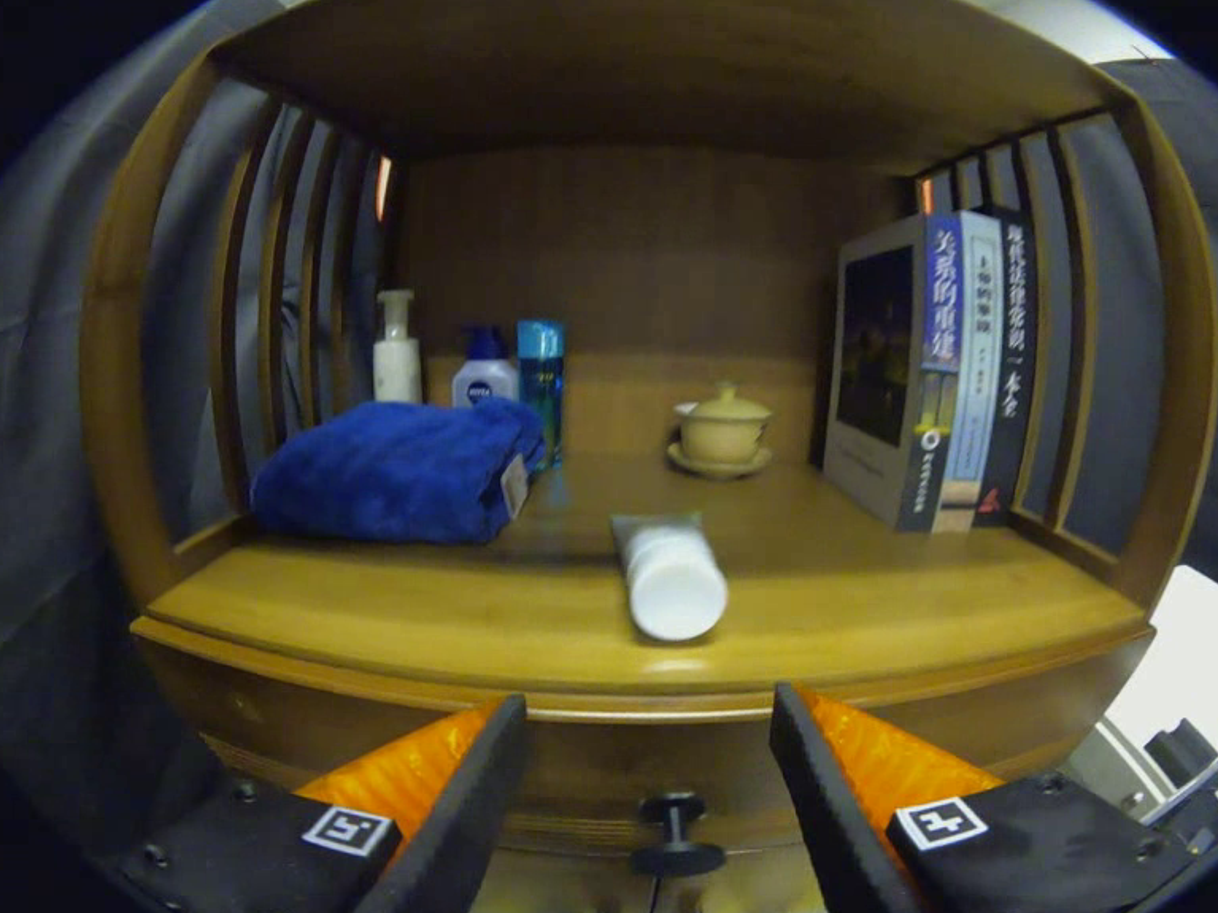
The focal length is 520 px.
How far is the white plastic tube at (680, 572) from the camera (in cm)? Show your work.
Actual span ~ 3.7 cm
Edge pixels: (623, 585), (718, 565)
Apparent span = sqrt((718 - 623)**2 + (585 - 565)**2) = 97 px
Distance from the camera = focal length * actual span / apparent span = 520 * 3.7 / 97 = 19.8 cm
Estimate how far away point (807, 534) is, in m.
0.322
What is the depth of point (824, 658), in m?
0.191
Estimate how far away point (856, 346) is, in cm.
39.2
